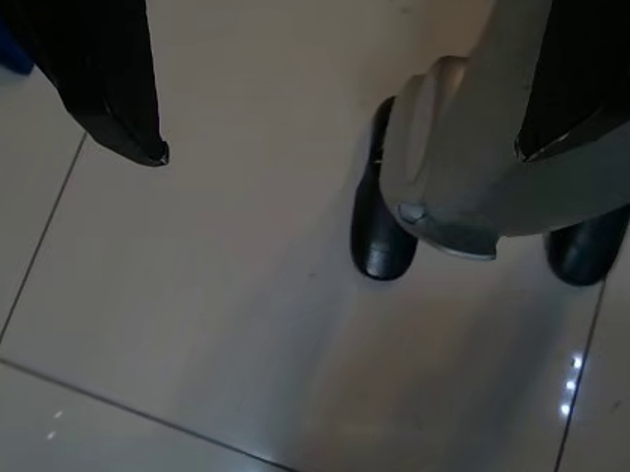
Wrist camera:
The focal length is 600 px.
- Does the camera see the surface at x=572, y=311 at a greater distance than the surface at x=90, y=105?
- Yep.
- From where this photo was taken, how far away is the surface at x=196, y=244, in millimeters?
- Depth: 622 millimetres.
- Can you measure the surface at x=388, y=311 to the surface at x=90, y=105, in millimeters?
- Roughly 554 millimetres in a straight line.
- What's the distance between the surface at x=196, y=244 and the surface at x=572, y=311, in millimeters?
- Just about 396 millimetres.
